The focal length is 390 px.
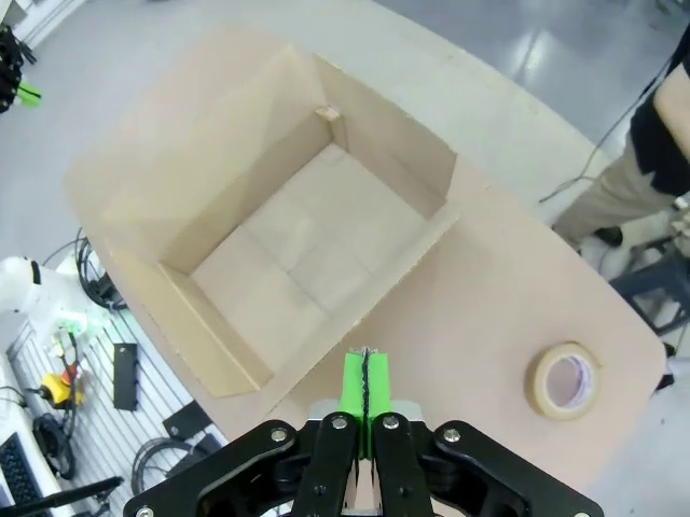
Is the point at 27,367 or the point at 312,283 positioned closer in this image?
the point at 312,283

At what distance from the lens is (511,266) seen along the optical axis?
576 mm

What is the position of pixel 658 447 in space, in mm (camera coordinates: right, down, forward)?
(1377, 788, 1188)

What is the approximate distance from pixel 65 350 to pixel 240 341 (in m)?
0.514

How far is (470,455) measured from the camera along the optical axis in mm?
87

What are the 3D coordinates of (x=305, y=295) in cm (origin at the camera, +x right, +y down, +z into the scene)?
(-6.2, 4.1, 60.1)

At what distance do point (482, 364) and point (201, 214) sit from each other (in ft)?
1.545

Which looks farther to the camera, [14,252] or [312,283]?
[14,252]

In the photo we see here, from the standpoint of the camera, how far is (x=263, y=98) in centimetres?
49.4

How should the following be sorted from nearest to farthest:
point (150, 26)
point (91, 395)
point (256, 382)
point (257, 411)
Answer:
1. point (256, 382)
2. point (257, 411)
3. point (91, 395)
4. point (150, 26)

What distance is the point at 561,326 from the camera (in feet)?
1.778

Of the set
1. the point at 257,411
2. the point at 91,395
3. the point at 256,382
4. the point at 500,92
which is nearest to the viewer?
the point at 256,382

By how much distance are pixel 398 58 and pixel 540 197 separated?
989 millimetres

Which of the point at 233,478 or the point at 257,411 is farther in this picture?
the point at 257,411

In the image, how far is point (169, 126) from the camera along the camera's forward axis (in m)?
0.726

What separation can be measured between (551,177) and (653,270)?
65.1 cm

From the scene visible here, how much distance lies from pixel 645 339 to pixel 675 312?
1.271 m

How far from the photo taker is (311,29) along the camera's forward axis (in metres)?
1.907

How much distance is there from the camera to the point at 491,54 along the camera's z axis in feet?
5.777

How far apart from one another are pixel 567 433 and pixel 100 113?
261.0 cm

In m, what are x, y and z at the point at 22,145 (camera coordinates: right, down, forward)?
(-2.313, -0.880, 1.998)

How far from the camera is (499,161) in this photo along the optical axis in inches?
62.74

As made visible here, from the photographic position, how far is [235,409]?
1.865ft
